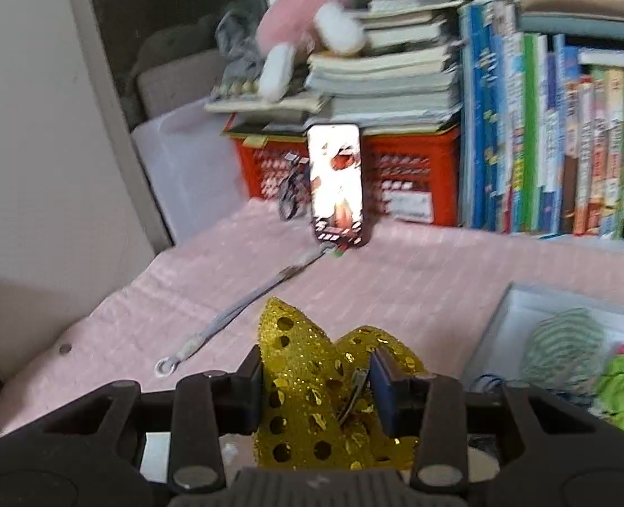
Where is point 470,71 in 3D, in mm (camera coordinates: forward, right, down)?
(431, 183, -212)

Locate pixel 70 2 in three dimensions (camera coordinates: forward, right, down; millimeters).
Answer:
(416, -322, -333)

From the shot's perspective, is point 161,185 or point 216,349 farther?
point 161,185

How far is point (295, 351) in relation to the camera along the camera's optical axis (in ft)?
0.442

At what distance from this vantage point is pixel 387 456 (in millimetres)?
123

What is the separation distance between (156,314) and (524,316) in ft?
1.396

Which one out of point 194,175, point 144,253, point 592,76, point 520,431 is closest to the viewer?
point 520,431

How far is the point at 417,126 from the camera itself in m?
0.468

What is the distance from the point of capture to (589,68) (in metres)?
0.368

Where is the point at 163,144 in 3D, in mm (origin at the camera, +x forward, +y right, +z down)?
(600, -227, -167)

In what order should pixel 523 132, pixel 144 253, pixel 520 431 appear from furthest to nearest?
pixel 144 253
pixel 523 132
pixel 520 431

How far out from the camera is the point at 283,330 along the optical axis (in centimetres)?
14.0

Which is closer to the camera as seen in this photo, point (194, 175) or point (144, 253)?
point (144, 253)

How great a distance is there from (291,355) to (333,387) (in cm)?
1.8

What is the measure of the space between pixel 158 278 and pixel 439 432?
1.823 feet

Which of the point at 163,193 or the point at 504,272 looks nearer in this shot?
the point at 504,272

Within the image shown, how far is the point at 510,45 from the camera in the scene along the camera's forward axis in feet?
1.284

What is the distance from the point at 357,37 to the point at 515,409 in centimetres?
49.9

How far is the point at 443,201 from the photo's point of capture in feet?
1.708

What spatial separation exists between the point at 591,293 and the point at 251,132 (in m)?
0.520

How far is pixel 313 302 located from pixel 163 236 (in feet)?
0.984

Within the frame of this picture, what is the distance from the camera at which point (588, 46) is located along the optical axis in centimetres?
35.6

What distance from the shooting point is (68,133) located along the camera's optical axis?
18.21 inches
